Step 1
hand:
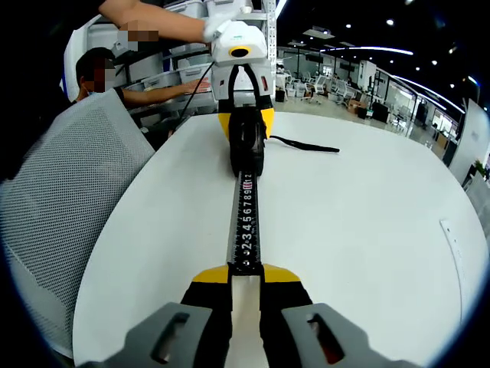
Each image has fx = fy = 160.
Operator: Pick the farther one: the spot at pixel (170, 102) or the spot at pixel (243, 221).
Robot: The spot at pixel (170, 102)
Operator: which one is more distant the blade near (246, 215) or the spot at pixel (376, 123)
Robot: The spot at pixel (376, 123)
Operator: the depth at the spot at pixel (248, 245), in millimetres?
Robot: 134 mm
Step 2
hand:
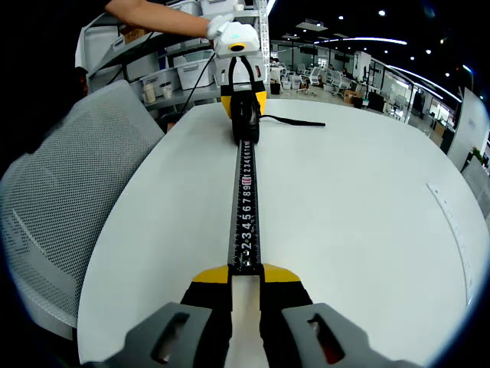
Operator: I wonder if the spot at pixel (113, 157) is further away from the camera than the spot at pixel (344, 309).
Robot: Yes
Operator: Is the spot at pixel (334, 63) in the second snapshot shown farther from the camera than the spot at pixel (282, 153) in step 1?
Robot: Yes
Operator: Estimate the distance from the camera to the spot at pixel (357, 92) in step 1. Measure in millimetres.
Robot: 3214 mm
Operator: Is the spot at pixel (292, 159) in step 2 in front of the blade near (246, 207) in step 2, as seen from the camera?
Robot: No
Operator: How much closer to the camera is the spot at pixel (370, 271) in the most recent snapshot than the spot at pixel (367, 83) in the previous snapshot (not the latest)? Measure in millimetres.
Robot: 3112 mm
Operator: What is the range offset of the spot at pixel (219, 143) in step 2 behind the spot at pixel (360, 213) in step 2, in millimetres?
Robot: 124 mm
